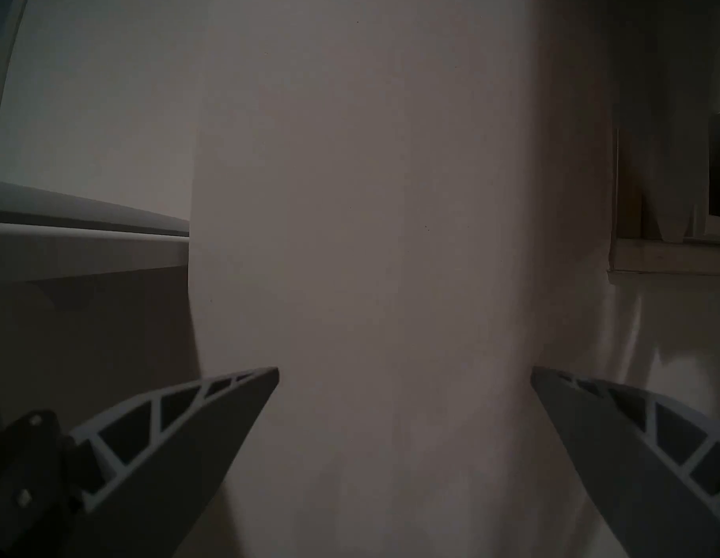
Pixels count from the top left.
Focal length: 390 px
Figure out whether the plain wall at pixel x=363, y=150 or the point at x=641, y=534 is nearer the camera.
the point at x=641, y=534
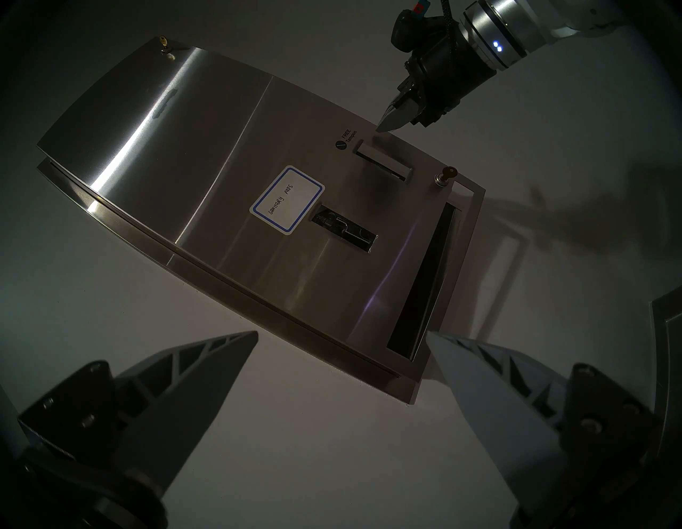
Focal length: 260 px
Figure out whether the point at x=316, y=489 or the point at x=324, y=46 is nearer the camera.
the point at x=316, y=489
